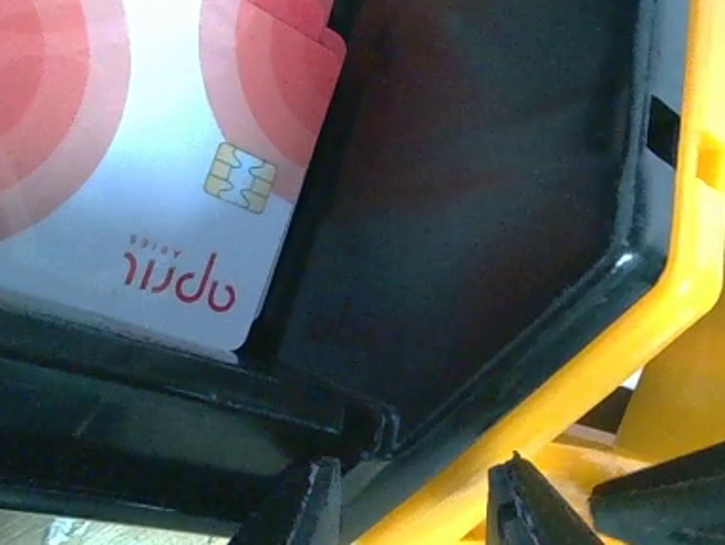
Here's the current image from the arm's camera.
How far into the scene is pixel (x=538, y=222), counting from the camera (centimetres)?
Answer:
8.7 centimeters.
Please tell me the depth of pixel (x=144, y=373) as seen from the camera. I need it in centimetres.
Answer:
7.9 centimeters.
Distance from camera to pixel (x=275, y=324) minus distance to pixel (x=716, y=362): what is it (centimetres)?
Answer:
-5.8 centimeters.
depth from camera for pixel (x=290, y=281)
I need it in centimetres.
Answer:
12.5 centimeters.
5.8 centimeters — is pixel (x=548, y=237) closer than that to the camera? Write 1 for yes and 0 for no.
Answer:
0
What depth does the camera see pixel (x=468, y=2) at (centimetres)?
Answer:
10.7 centimeters.
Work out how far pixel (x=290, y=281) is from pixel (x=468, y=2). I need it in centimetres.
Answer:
5.2 centimeters.
